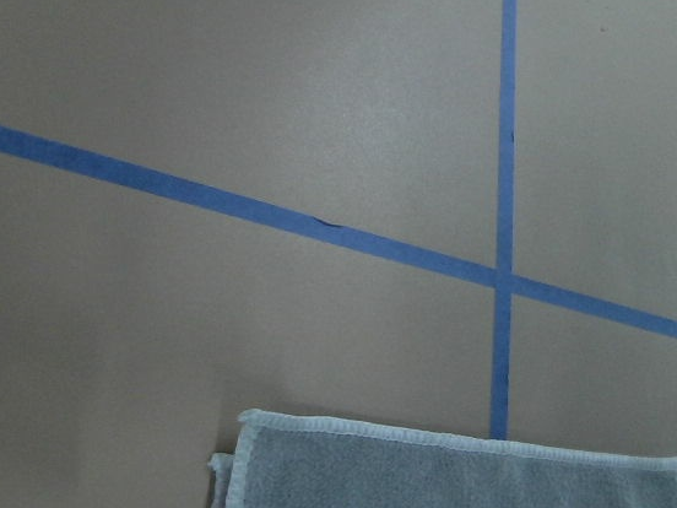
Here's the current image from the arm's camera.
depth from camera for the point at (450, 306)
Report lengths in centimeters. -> ~26.9 cm
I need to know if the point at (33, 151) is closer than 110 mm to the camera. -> no
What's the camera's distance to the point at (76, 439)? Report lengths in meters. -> ~0.194 m
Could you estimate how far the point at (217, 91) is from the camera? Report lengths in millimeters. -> ~247 mm
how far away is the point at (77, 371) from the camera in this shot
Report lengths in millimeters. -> ~200 mm
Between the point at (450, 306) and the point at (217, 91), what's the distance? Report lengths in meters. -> ~0.143 m
